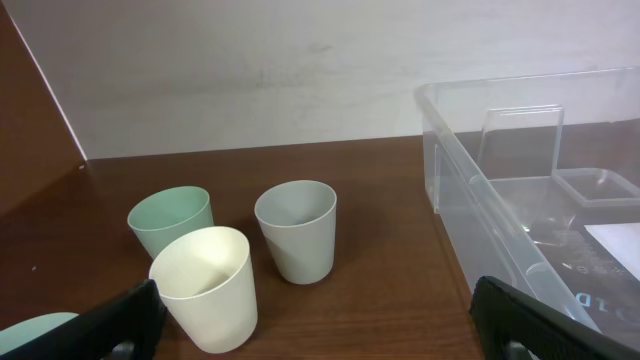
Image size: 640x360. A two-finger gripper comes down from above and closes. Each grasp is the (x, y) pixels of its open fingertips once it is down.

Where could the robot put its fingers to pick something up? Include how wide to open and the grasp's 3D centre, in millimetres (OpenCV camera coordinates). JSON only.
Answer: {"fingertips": [[261, 258], [349, 230]], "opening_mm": 84, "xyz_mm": [-12, 57, 295]}

